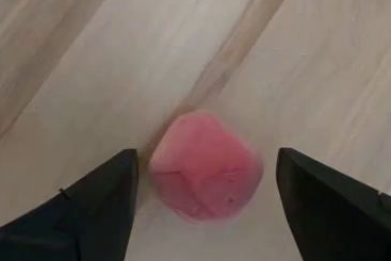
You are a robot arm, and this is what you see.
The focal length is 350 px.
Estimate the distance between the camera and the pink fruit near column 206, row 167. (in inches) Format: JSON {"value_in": 4.3}
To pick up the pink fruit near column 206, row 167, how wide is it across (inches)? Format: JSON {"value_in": 1.4}
